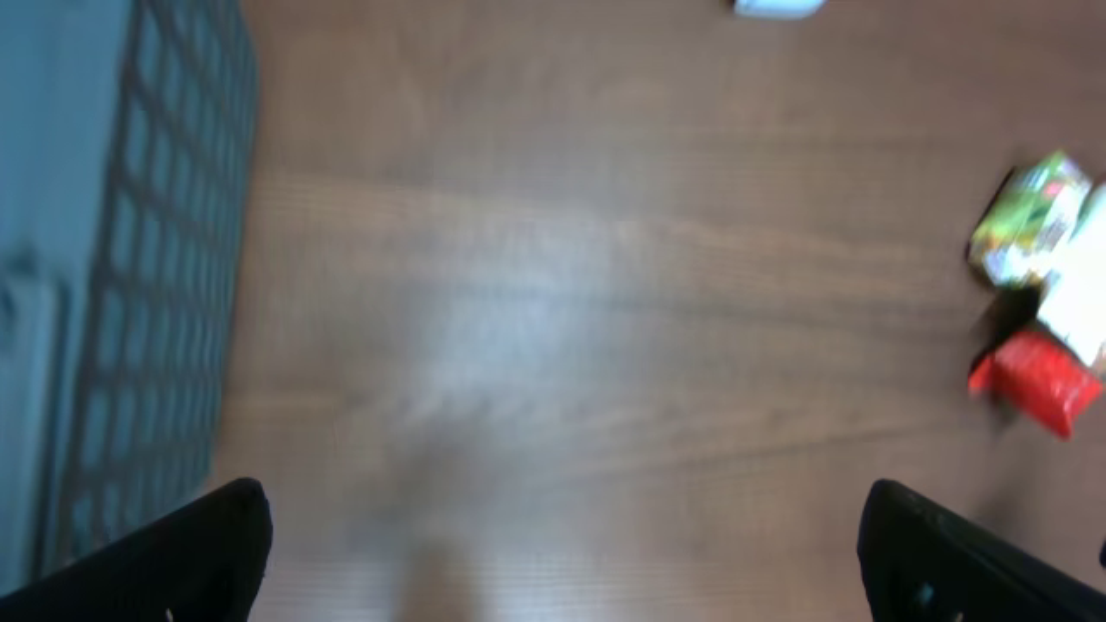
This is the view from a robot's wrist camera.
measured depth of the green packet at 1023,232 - 53.4cm.
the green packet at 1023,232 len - 14.4cm.
